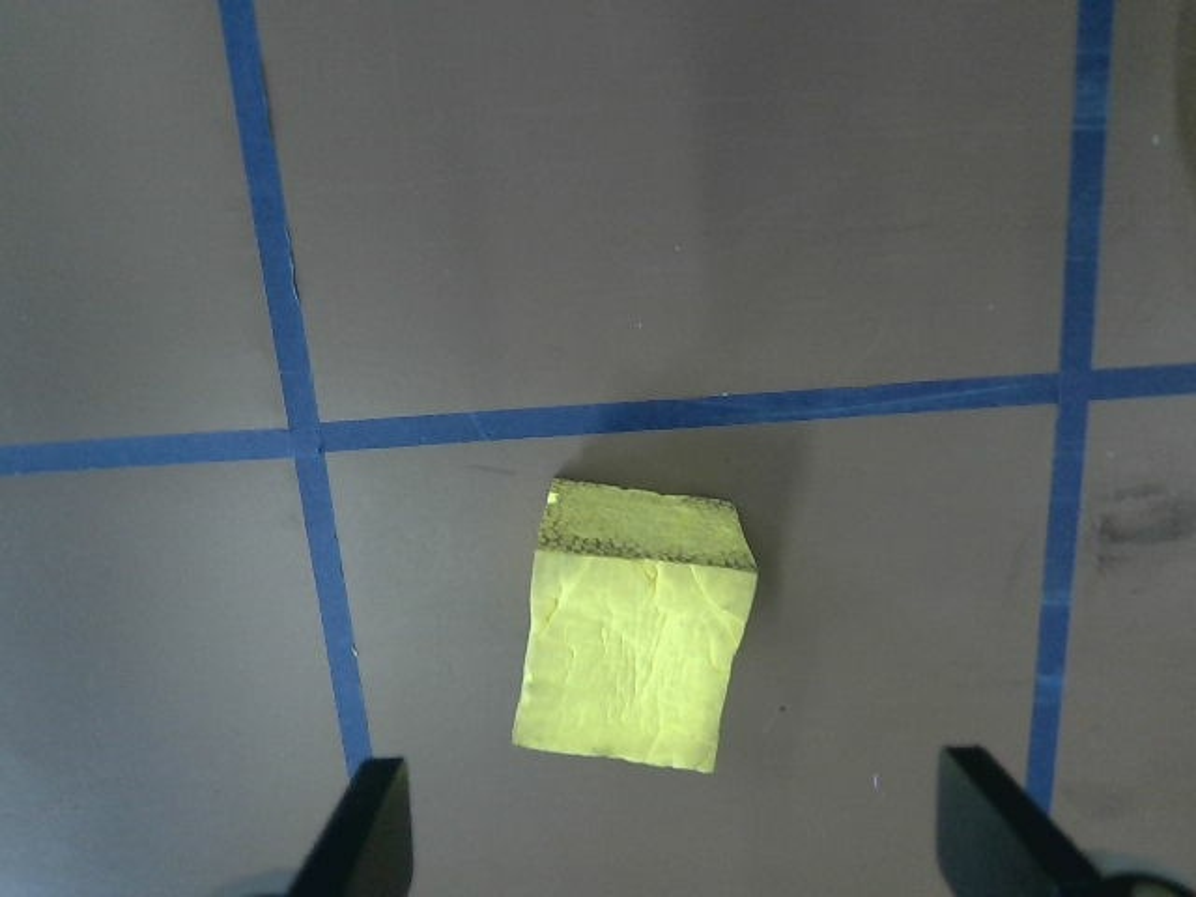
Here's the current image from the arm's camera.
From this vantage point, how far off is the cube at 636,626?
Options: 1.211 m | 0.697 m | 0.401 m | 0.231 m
0.231 m
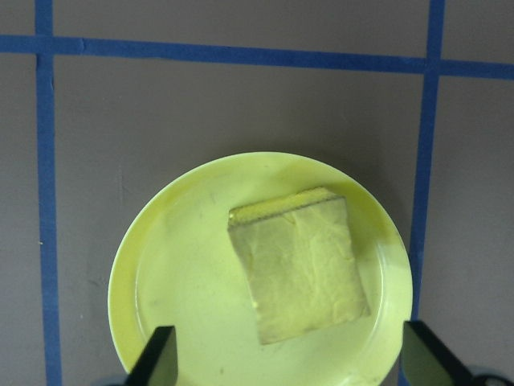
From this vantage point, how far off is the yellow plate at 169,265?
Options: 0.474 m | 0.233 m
0.233 m
